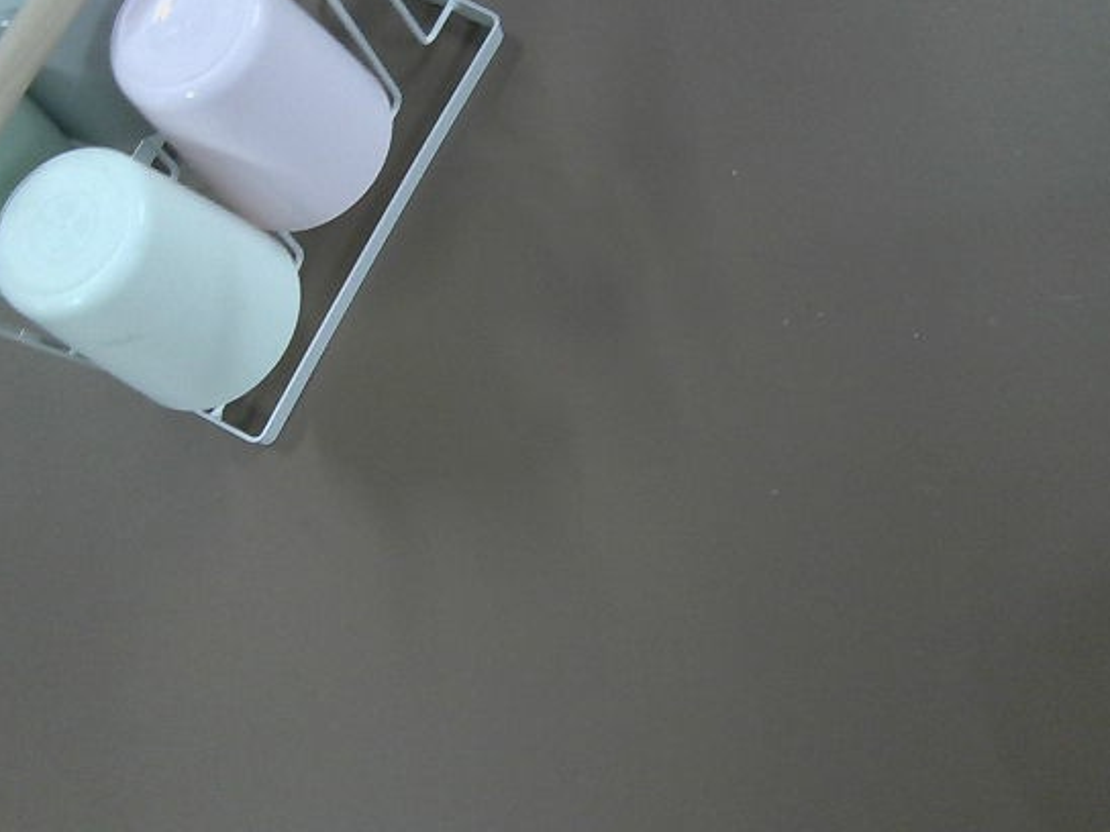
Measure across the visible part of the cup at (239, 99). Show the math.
True span ≈ 6.3 cm
Edge pixels: (185, 157), (315, 22)
Span in the image = √((315 − 185)² + (157 − 22)²) = 187 px
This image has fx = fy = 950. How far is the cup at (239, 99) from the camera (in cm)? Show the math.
Depth = focal length × true span / span in the image = 950 × 6.3 / 187 = 32.0 cm
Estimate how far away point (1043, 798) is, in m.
0.37
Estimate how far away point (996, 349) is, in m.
0.40
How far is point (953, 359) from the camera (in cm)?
40.5
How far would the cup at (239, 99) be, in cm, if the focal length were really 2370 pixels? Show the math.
Depth = focal length × true span / span in the image = 2370 × 6.3 / 187 = 79.8 cm
